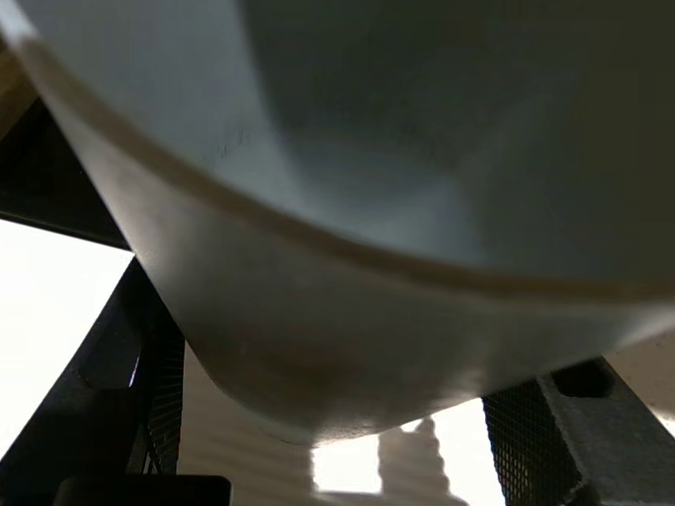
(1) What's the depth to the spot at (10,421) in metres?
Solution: 0.136 m.
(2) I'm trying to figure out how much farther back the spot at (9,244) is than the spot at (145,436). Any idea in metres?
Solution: by 0.091 m
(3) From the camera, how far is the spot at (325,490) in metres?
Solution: 0.151 m.
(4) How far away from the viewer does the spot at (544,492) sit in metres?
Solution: Looks like 0.084 m.
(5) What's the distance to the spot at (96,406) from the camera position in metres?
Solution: About 0.075 m from the camera.
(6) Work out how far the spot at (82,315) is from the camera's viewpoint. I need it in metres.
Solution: 0.157 m or so.
